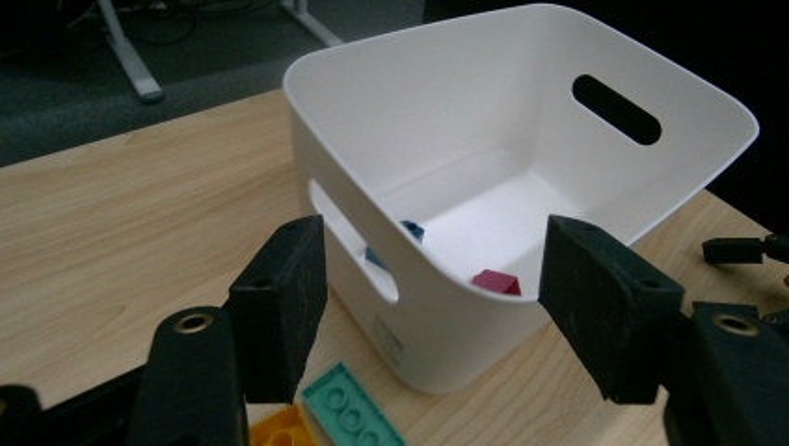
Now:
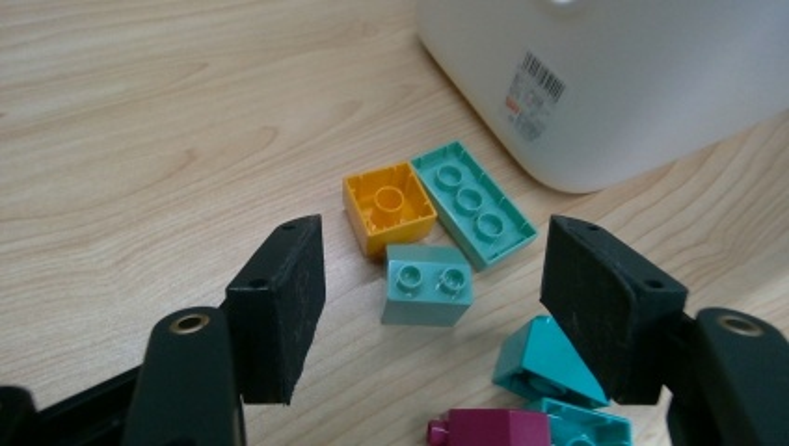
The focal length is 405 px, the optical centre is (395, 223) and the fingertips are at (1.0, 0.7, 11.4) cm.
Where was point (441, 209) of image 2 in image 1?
[327, 436]
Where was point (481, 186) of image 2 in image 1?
[360, 404]
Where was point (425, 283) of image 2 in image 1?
out of view
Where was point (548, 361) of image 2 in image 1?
out of view
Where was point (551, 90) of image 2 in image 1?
[397, 343]
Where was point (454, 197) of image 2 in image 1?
[339, 419]
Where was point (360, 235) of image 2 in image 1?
out of view
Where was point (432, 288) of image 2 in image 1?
out of view
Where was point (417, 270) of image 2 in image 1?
out of view
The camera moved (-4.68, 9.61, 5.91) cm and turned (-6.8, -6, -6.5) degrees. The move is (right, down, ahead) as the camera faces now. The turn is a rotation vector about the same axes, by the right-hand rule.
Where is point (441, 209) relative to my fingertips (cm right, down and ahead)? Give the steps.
In image 1: (327, 436)
Lens distortion: small
Without the rotation = (327, 436) rotated by (6.8, 6, 6.5) degrees = (353, 370)
Parallax in y = 370 - 209 = 161 px
Pixels from centre = 370 - 223 = 147 px
Depth = (focal length * move down - pixels from centre * move ahead) / parallax = (405 * 9.61 - 147 * 5.91) / 161 = (3892.05 - 868.77) / 161 = 3023.28 / 161 = 18.8 cm
Right of the camera = (x - centre x) * depth / focal length = (441 - 395) * 18.8 / 405 = 2.1 cm
Down from the camera = (y - centre y) * depth / focal length = (209 - 223) * 18.8 / 405 = -0.6 cm
From the fingertips = (right, down, depth) - fingertips = (2.1, -0.6, 18.8) - (1.0, 0.7, 11.4) = (1.1, -1.3, 7.4) cm
Between the fingers? no
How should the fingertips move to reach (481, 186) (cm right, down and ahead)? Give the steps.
In image 1: (360, 404)
Lens distortion: small
Without the rotation = (360, 404) rotated by (6.8, 6, 6.5) degrees = (386, 346)
Parallax in y = 346 - 186 = 160 px
Pixels from centre = 346 - 223 = 123 px
Depth = (focal length * move down - pixels from centre * move ahead) / parallax = (405 * 9.61 - 123 * 5.91) / 160 = (3892.05 - 726.93) / 160 = 3165.12 / 160 = 19.8 cm
Right of the camera = (x - centre x) * depth / focal length = (481 - 395) * 19.8 / 405 = 4.2 cm
Down from the camera = (y - centre y) * depth / focal length = (186 - 223) * 19.8 / 405 = -1.8 cm
From the fingertips = (right, down, depth) - fingertips = (4.2, -1.8, 19.8) - (1.0, 0.7, 11.4) = (3.2, -2.5, 8.4) cm
Between the fingers? no
